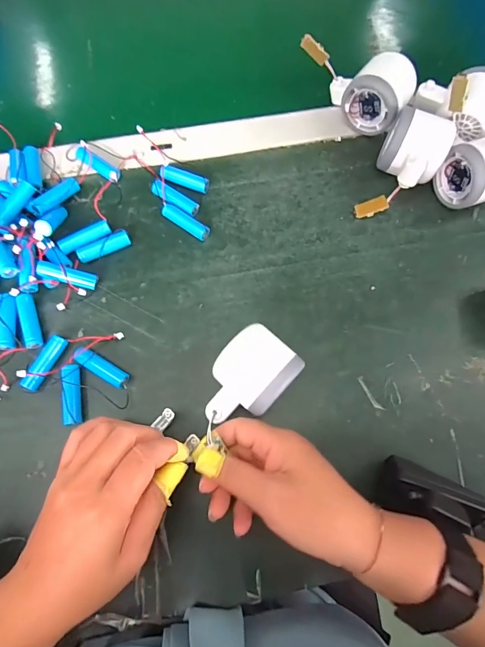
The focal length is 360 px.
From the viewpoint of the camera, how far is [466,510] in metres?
0.255

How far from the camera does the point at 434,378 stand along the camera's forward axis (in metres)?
0.322

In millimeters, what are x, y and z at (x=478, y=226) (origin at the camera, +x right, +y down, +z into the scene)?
(243, -100, 369)

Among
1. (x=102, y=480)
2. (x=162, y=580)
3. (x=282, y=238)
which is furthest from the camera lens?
(x=282, y=238)

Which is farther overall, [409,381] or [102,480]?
[409,381]

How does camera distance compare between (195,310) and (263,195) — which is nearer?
(195,310)

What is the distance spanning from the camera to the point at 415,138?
33.6 cm

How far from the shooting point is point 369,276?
349 mm

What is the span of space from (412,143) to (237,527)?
14.39 inches

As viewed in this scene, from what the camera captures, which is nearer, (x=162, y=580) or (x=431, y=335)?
(x=162, y=580)

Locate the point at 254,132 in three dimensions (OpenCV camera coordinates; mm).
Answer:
(13, -210, 393)

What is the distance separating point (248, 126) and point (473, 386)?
34.7 centimetres

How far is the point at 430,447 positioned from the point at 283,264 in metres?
0.209

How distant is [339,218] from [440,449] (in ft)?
0.771

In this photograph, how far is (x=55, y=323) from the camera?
332mm

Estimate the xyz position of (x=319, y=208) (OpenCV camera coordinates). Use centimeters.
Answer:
(8.0, -12.0, 37.3)

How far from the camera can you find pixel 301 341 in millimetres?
328

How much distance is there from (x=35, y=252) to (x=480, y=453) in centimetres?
42.6

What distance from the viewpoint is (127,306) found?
0.339 meters

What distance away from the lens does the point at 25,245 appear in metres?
0.318

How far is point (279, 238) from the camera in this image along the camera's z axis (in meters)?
0.363

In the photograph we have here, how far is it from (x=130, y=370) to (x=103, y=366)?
2.4cm

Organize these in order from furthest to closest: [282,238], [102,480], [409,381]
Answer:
[282,238] > [409,381] > [102,480]
